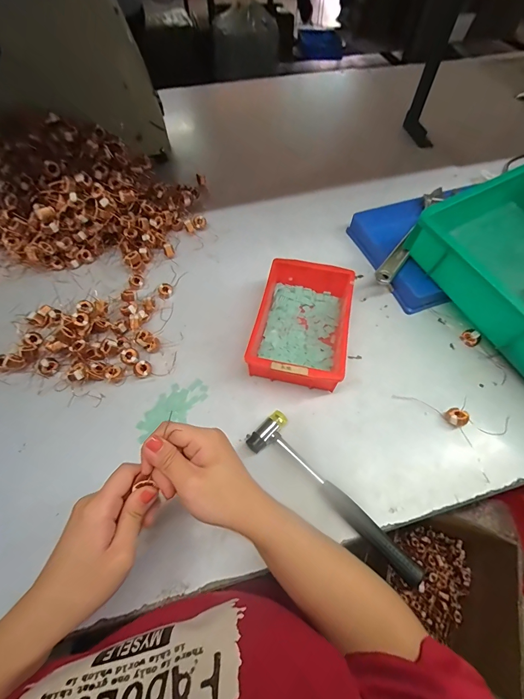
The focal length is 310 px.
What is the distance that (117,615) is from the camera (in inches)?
12.73

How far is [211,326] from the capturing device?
529 mm

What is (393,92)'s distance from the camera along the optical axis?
40.44 inches

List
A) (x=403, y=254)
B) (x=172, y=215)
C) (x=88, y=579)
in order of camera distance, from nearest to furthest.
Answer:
(x=88, y=579), (x=403, y=254), (x=172, y=215)

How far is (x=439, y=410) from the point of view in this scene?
443mm

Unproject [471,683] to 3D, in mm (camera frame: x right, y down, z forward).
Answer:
(157, 250, 232)

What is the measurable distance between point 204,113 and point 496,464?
1.120 metres

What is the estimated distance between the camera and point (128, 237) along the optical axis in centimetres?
54.7

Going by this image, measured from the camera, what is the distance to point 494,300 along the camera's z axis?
433 mm

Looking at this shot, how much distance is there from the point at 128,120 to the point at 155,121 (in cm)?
8.0

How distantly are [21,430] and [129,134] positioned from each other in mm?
579

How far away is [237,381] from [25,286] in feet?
1.406

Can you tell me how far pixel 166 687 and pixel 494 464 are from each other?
0.420 metres

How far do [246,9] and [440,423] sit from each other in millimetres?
2385

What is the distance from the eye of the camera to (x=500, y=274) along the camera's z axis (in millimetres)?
521

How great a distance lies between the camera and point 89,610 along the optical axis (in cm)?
23.0

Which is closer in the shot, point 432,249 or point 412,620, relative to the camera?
point 412,620

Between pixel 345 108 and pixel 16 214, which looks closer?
pixel 16 214

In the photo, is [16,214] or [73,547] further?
[16,214]

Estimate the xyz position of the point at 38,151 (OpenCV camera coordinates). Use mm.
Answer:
(-349, -310, 484)

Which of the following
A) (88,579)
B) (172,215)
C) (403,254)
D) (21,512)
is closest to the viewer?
(88,579)

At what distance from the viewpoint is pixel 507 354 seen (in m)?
0.450

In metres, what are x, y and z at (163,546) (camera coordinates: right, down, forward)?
(-0.113, 0.225, 0.354)
